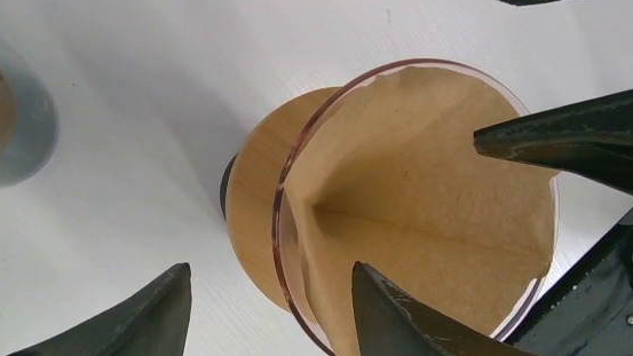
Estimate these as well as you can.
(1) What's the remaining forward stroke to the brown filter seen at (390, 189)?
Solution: ~6.2 cm
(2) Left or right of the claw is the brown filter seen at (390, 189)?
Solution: right
